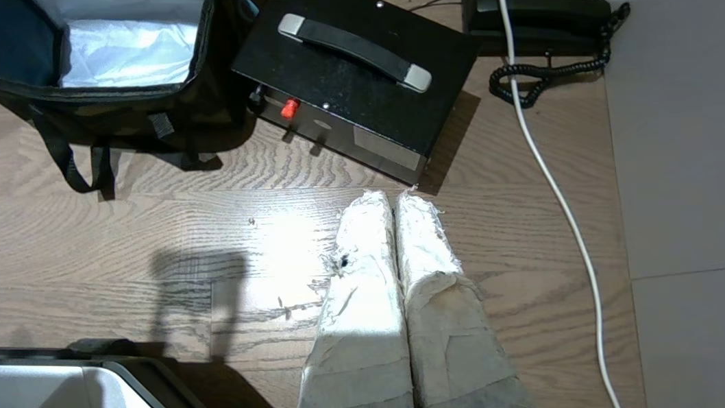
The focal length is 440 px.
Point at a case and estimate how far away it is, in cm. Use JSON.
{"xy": [358, 89], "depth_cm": 54.3}
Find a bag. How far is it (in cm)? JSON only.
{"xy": [118, 116], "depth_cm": 56.9}
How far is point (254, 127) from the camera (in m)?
0.694
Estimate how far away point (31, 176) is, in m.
0.692
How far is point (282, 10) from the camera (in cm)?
56.6
